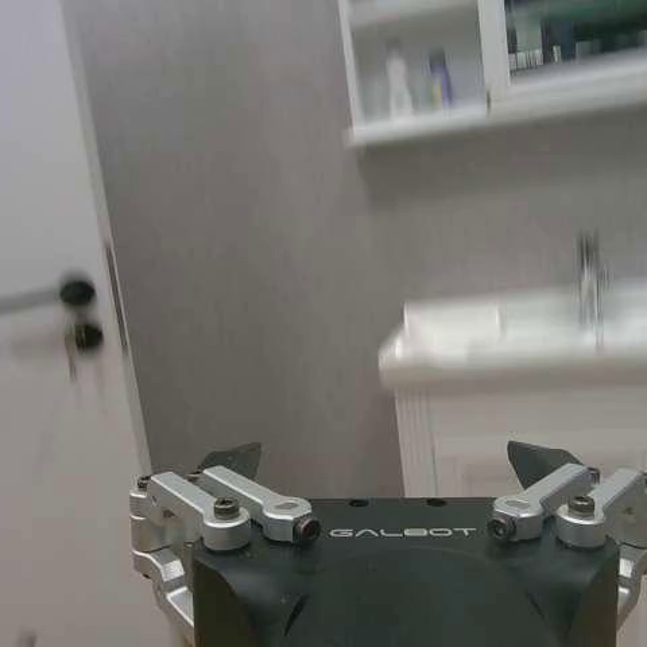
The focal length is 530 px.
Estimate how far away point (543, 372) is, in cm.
57.2
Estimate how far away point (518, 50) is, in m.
1.012
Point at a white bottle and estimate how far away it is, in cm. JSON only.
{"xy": [396, 66], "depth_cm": 109.1}
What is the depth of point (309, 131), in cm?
117.8
